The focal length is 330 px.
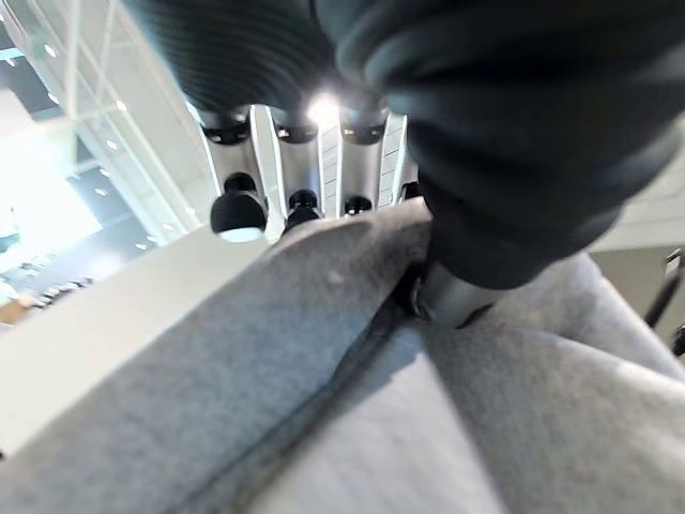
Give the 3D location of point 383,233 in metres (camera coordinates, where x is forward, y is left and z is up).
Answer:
(0.067, -0.007, 0.009)

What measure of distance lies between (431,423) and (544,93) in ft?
0.166

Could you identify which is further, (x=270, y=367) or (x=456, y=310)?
(x=456, y=310)

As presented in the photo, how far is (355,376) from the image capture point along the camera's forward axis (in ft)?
0.215

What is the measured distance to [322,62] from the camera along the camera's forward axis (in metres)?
0.082

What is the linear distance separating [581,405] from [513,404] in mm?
11

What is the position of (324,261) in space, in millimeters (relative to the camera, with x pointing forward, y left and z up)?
(63, 5, 3)

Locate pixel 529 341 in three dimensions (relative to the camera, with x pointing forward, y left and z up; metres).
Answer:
(0.073, -0.039, -0.014)

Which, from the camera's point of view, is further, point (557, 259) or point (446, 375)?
point (446, 375)

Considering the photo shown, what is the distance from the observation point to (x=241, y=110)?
0.114m

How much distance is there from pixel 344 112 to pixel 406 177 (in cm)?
3.5

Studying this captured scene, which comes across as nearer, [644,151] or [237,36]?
[644,151]

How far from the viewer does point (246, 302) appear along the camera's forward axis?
0.185ft

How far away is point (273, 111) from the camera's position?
120 millimetres

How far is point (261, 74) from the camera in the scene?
8.7cm

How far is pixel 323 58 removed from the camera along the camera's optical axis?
0.079 metres

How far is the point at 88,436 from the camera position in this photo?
45 millimetres

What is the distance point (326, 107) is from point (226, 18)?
0.051m

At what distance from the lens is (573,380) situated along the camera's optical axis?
64mm

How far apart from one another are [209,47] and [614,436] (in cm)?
11.2

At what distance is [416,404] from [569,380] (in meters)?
0.030
